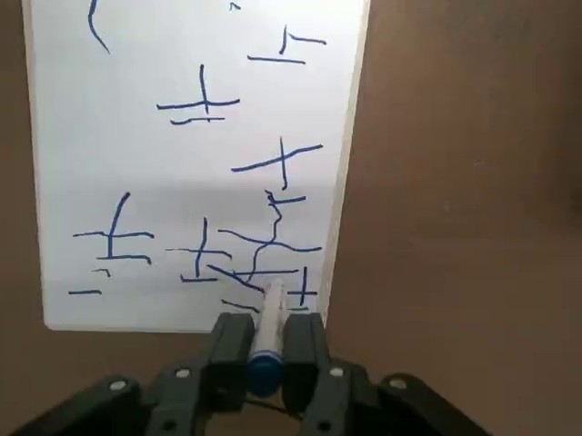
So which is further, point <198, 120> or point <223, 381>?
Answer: point <198, 120>
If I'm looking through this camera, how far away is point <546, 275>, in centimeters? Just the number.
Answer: 32.8
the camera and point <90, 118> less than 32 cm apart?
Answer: yep
